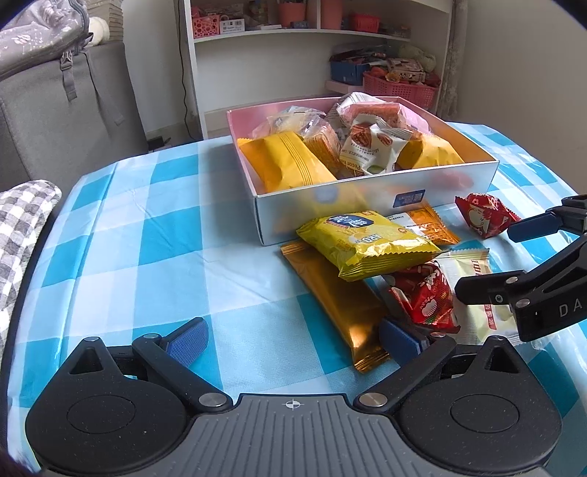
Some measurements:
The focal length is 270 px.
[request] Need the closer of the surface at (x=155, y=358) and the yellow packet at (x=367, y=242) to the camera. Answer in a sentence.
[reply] Between the surface at (x=155, y=358) and the yellow packet at (x=367, y=242), the one that comes first in depth is the surface at (x=155, y=358).
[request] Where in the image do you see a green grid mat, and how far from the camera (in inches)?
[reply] I don't see a green grid mat.
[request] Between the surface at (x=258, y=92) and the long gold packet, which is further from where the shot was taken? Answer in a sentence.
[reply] As for the long gold packet and the surface at (x=258, y=92), the farther away is the surface at (x=258, y=92).
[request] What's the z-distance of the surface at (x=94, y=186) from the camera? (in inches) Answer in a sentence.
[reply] In this image, the depth of the surface at (x=94, y=186) is roughly 10.4 inches.
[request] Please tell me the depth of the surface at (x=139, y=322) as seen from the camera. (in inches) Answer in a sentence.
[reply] From the viewpoint of this photo, the surface at (x=139, y=322) is 6.1 inches away.
